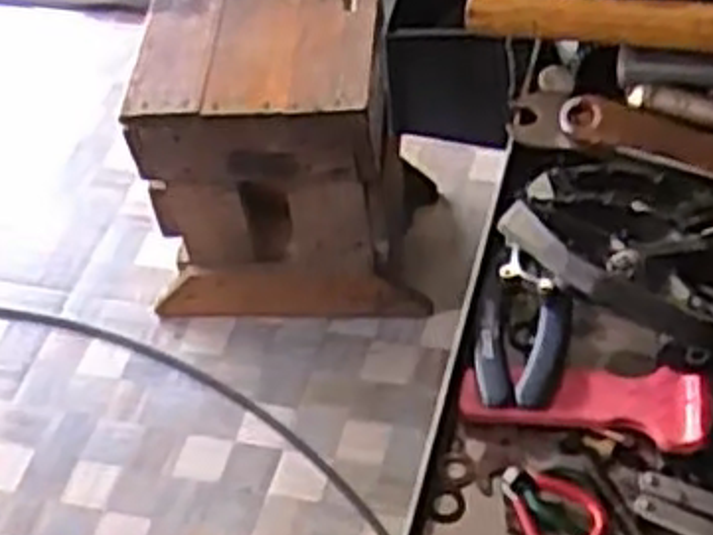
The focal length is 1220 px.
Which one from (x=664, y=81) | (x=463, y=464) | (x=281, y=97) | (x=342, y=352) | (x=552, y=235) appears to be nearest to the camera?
(x=552, y=235)

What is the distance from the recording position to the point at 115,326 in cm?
172.6

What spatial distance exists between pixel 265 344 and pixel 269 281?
0.10m

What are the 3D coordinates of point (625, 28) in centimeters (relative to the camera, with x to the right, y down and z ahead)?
(15.4, -13.7, 68.8)

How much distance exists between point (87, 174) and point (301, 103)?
24.03 inches

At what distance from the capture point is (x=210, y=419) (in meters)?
1.61

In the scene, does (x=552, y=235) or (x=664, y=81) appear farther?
(x=664, y=81)

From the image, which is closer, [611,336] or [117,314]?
[611,336]

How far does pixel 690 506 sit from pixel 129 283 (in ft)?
4.46

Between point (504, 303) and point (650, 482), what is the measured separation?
130 millimetres

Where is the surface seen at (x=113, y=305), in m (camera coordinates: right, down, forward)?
(-0.348, 0.053, 1.756)

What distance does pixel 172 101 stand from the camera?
1.45 meters

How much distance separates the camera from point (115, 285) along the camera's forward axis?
1809mm

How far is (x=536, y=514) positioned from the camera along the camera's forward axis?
1.829 feet

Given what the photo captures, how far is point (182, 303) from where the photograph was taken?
171.3 cm

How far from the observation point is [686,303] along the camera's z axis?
0.48 m

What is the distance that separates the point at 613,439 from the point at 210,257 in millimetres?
1115

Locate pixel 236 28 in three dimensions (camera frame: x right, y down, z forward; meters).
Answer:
(-0.149, -0.295, 1.496)

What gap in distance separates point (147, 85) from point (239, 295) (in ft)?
1.10

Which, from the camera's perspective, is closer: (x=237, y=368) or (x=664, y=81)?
(x=664, y=81)

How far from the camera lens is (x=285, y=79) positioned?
1402 millimetres

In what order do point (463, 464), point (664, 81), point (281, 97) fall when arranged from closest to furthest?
point (463, 464)
point (664, 81)
point (281, 97)

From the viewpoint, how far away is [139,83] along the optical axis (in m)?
1.49
